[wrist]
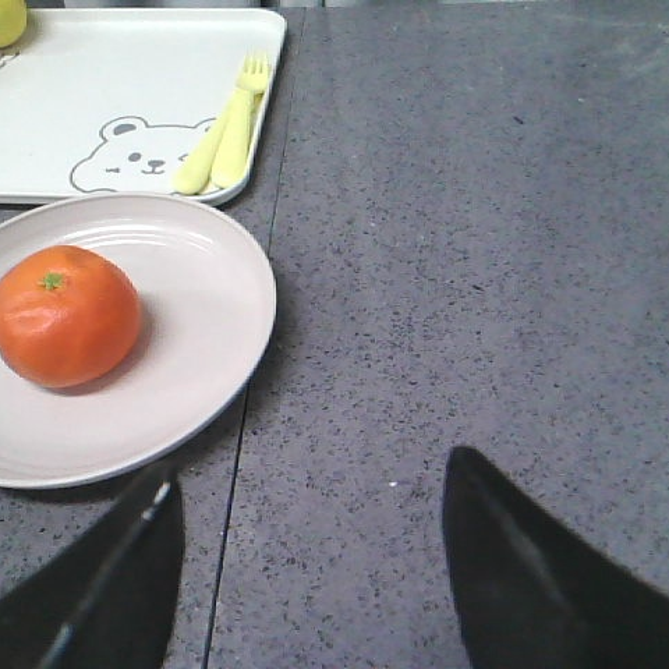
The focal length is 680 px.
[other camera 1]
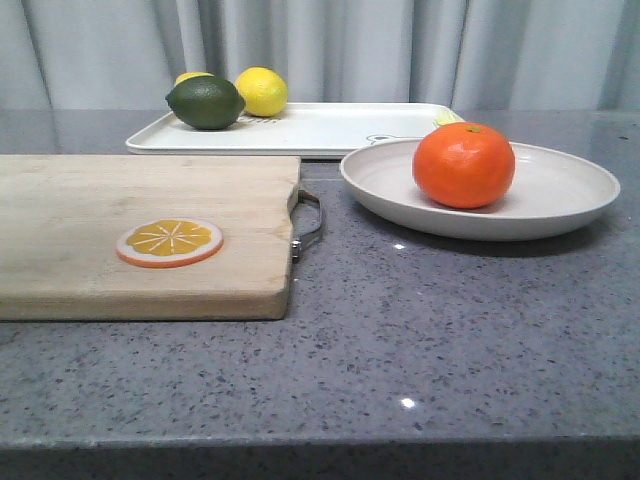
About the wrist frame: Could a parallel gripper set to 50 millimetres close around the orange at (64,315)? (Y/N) N
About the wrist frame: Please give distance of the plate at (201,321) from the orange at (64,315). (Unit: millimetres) approx 73 millimetres
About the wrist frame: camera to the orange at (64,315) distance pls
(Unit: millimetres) The orange at (64,315) sits about 328 millimetres away.
